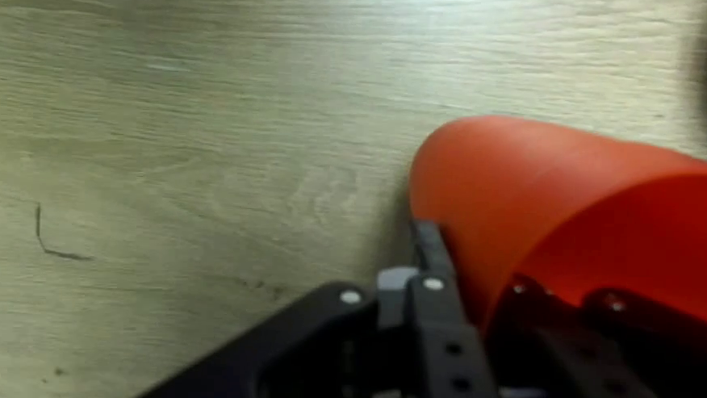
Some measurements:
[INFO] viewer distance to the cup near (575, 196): 0.129 m.
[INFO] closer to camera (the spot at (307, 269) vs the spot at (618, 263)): The spot at (618, 263).
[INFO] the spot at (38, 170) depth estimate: 0.303 m.
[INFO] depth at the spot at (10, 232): 0.311 m.
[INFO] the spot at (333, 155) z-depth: 0.301 m.
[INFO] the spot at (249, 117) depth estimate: 0.297 m.
